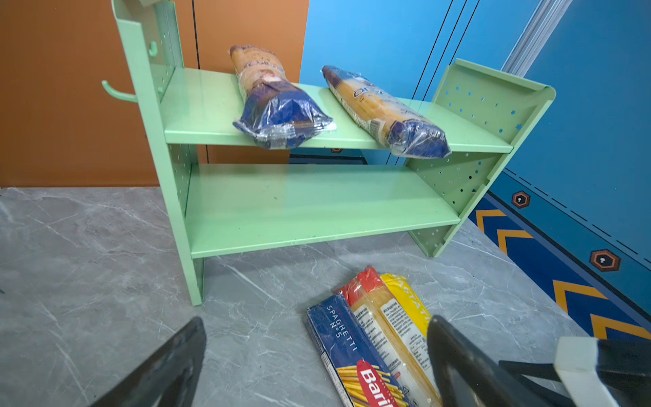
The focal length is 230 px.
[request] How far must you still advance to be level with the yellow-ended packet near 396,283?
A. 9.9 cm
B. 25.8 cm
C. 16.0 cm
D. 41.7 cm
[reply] B.
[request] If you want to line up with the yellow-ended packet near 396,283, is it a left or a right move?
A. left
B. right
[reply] B.
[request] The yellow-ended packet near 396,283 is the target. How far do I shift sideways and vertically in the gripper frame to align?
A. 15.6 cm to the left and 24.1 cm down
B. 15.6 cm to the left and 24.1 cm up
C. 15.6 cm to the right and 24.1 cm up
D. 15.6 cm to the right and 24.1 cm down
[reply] D.
